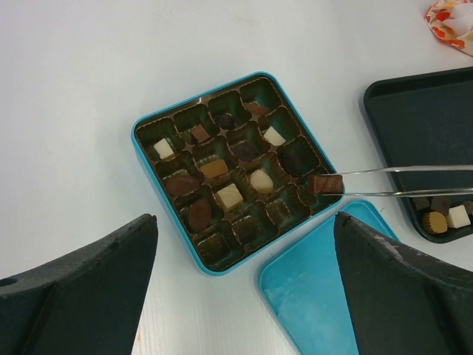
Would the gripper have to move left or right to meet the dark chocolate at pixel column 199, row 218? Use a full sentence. From the hand's current position, the dark chocolate at pixel column 199, row 218 is to the left.
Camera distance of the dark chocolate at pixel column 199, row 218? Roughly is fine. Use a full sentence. From where the picture was taken, the dark chocolate at pixel column 199, row 218 is about 14 inches away.
